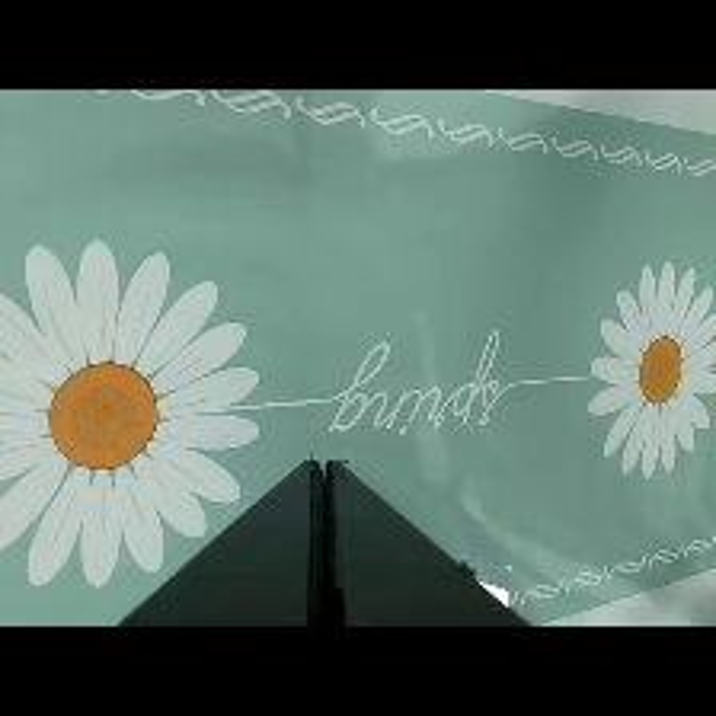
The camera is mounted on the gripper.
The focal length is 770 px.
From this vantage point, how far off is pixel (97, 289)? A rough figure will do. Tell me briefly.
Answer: Relative to the camera, pixel (97, 289) sits at a depth of 26 centimetres.
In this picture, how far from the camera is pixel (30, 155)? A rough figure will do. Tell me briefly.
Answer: Pixel (30, 155) appears at a camera distance of 25 centimetres.
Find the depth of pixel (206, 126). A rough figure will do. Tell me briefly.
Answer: Looking through the camera, pixel (206, 126) is about 28 centimetres away.
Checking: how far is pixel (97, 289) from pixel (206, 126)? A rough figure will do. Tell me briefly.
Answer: Pixel (206, 126) lies at a distance from pixel (97, 289) of about 7 centimetres.
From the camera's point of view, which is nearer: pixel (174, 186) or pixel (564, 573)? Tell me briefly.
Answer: Comparing pixel (174, 186) and pixel (564, 573), the smaller distance from the camera belongs to pixel (174, 186).
